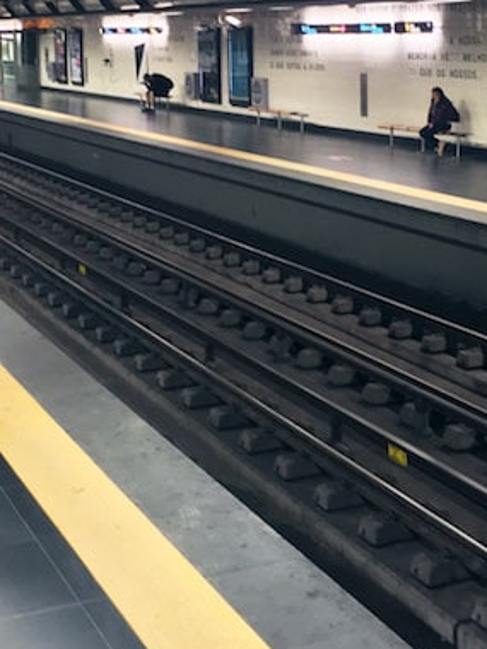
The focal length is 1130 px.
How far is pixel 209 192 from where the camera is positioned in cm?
1656

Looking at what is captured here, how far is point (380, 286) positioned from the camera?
12.6 metres

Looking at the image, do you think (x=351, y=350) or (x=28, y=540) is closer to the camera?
(x=28, y=540)

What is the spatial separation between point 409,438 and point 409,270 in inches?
196

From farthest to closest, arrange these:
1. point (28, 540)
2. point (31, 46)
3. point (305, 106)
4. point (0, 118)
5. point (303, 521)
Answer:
point (31, 46) → point (0, 118) → point (305, 106) → point (303, 521) → point (28, 540)

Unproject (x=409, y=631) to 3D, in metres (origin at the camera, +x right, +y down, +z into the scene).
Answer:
(0.75, 1.36, 5.32)

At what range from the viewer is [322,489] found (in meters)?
6.43

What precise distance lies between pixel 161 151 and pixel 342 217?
15.9ft

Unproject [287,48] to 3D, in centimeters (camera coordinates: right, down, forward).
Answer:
(80, -492, 1969)

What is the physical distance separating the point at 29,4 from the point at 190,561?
16410mm

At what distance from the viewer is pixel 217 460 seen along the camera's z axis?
7331 mm

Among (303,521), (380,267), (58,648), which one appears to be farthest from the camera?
(380,267)

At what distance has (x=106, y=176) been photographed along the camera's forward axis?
20522 mm

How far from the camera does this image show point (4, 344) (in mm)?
7872

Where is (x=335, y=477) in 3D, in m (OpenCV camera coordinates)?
(0.53, 0.87, 6.72)

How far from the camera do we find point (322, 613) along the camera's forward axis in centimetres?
463

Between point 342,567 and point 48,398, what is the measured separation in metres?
2.05

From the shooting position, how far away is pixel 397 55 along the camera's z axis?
1691cm

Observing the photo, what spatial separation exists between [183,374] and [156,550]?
3.81 m

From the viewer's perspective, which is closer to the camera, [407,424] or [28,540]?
[28,540]

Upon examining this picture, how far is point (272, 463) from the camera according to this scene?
23.2ft

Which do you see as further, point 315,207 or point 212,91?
point 212,91

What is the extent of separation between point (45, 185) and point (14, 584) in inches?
600
